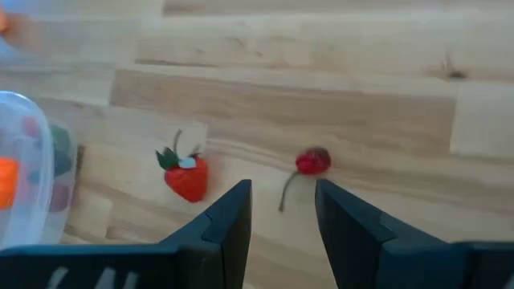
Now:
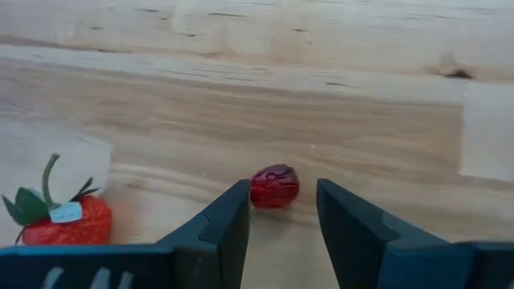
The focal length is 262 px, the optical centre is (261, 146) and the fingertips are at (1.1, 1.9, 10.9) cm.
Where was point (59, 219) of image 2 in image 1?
[184, 166]
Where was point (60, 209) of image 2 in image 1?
[183, 161]
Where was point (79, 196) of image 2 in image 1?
[192, 155]
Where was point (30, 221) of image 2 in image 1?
[169, 166]
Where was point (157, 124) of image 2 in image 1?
[238, 114]
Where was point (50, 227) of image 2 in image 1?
[179, 171]
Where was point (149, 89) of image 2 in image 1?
[233, 91]
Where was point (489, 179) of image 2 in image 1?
[474, 154]
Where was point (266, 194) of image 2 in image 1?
[307, 166]
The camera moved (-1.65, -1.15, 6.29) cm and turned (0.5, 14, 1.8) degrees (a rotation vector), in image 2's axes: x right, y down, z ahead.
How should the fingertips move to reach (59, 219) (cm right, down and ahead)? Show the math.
Same point in image 1: (184, 166)
Lens distortion: small
With the camera's turn undone = (184, 166) rotated by (-0.5, -14, -1.8) degrees = (108, 174)
Shift in x = 108 - 59 = 49 px
Pixels from centre = 108 - 261 = -153 px
Depth = (focal length * move right - pixels from centre * move ahead) / shift = (262 * (-1.65) - (-153) * 6.29) / 49 = (-432.3 - (-962.37)) / 49 = 530.07 / 49 = 10.8 cm
Right of the camera ~ -8.5 cm
Down from the camera ~ 3.1 cm
Offset = (right, down, depth) - fingertips = (-8.5, 3.1, 10.8) - (1.1, 1.9, 10.9) = (-9.6, 1.2, -0.1) cm
Between the fingers? no
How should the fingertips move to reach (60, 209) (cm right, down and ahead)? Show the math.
Same point in image 1: (183, 161)
Lens distortion: small
With the camera's turn undone = (183, 161) rotated by (-0.5, -14, -1.8) degrees = (107, 169)
Shift in x = 107 - 60 = 47 px
Pixels from centre = 107 - 261 = -154 px
Depth = (focal length * move right - pixels from centre * move ahead) / shift = (262 * (-1.65) - (-154) * 6.29) / 47 = (-432.3 - (-968.66)) / 47 = 536.36 / 47 = 11.4 cm
Right of the camera ~ -8.9 cm
Down from the camera ~ 2.8 cm
Offset = (right, down, depth) - fingertips = (-8.9, 2.8, 11.4) - (1.1, 1.9, 10.9) = (-10.0, 0.9, 0.5) cm
Between the fingers? no
